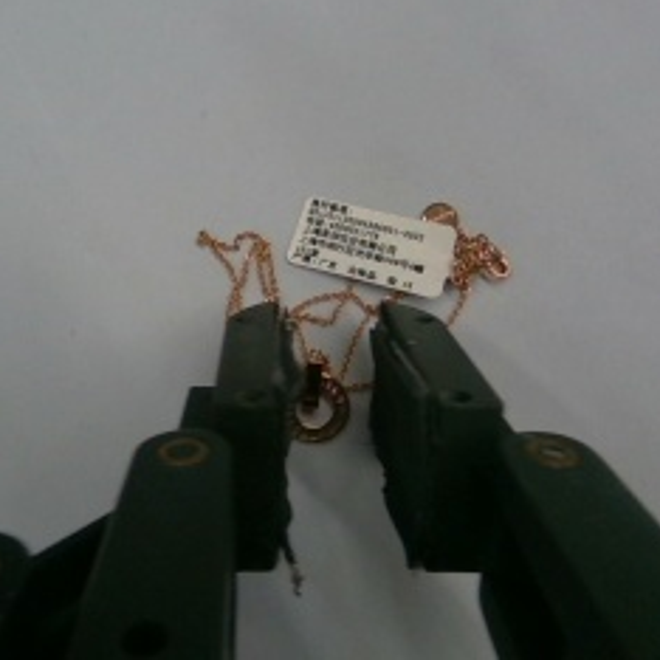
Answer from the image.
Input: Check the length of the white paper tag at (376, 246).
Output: Best guess, 31 mm.
